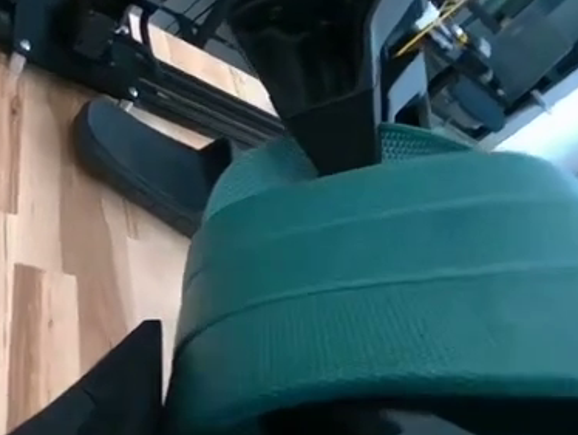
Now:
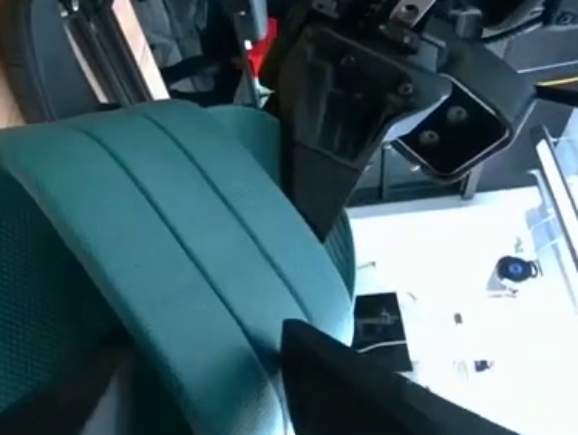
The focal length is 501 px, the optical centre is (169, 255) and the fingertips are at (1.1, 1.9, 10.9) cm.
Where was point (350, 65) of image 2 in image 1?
[282, 13]
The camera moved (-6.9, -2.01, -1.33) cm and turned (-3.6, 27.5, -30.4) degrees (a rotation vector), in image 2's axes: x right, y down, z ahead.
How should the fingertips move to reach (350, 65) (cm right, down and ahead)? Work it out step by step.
In image 1: (282, 13)
Lens distortion: small
Without the rotation = (282, 13) rotated by (3.6, -27.5, 30.4) degrees = (163, 15)
Disparity in x = 163 - 350 = -187 px
Pixels from centre = 163 - 169 = -6 px
Depth = (focal length * move right - pixels from centre * move ahead) / disparity = (501 * (-6.9) - (-6) * (-1.33)) / (-187) = (-3456.9 - 7.98) / (-187) = -3464.88 / (-187) = 18.5 cm
Right of the camera = (x - centre x) * depth / focal length = (350 - 169) * 18.5 / 501 = 6.7 cm
Down from the camera = (y - centre y) * depth / focal length = (65 - 255) * 18.5 / 501 = -7.0 cm
From the fingertips = (right, down, depth) - fingertips = (6.7, -7.0, 18.5) - (1.1, 1.9, 10.9) = (5.6, -8.9, 7.6) cm
Between the fingers? no
